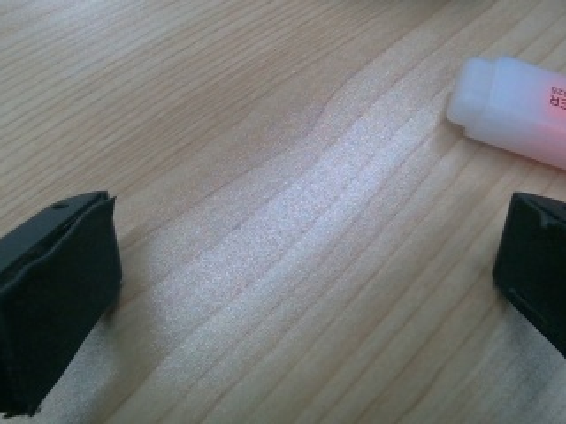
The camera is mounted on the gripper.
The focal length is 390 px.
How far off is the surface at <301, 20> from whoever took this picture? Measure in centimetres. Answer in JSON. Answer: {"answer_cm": 13.0}
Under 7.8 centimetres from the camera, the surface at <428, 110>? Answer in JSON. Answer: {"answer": false}
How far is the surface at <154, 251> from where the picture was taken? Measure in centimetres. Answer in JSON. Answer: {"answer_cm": 9.8}
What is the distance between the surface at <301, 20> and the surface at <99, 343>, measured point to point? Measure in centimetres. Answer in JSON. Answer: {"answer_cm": 11.5}
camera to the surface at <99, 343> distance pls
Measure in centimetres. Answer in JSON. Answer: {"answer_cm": 8.9}
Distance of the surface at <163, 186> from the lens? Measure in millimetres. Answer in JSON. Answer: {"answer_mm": 105}
